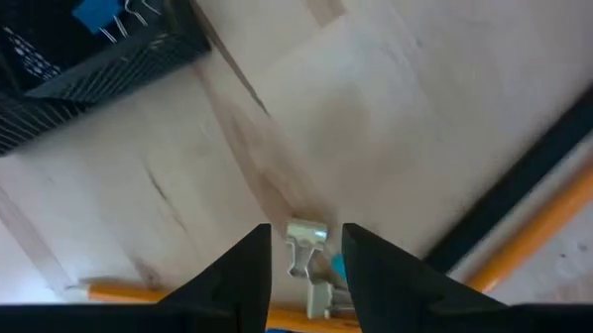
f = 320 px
To approach the dark pen at <524, 183>, should a gripper at the image's centre head right or left in the picture? right
Suppose the robot is aiming for the dark pen at <524, 183> but is positioned above the small binder clip at <307, 260> by mistake. To fix this, should it move left or right? right
In image coordinates where y increases downward, which object has the smaller y value: the small binder clip at <307, 260> or the dark pen at <524, 183>? the dark pen
